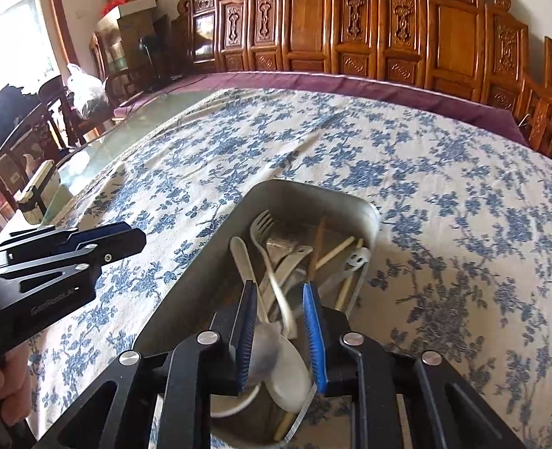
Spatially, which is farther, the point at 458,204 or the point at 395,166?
the point at 395,166

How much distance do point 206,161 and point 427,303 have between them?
0.359 m

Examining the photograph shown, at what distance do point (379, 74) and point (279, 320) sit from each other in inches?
45.26

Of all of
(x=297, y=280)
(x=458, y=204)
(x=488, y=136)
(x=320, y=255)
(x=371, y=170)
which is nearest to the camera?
(x=297, y=280)

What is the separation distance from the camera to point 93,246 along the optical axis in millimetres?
125

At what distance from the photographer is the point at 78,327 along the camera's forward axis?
21.3cm

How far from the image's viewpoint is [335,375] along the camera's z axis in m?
0.065

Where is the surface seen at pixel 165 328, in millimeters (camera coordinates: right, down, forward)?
(-84, 78, 172)

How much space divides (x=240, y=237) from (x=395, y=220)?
16.5 cm

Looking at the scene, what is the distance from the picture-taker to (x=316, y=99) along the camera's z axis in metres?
0.522

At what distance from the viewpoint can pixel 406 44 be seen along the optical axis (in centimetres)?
79.7

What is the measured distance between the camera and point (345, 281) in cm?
21.8

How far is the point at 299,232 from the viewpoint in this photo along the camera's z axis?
0.262m

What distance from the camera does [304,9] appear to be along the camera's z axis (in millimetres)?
926

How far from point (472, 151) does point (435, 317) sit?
328 millimetres

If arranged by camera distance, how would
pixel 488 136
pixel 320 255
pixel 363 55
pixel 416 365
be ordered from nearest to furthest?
pixel 416 365
pixel 320 255
pixel 488 136
pixel 363 55

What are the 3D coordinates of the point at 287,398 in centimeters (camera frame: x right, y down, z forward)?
(0.7, 11.5, 14.3)

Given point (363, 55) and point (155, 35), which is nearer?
point (363, 55)

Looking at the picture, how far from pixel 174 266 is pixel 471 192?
38.1cm

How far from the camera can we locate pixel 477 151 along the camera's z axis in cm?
33.4

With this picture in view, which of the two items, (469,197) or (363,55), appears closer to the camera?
(469,197)

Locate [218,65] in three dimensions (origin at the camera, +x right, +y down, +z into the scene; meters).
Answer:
(-0.357, -0.977, 1.342)

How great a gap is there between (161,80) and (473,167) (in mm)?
1753
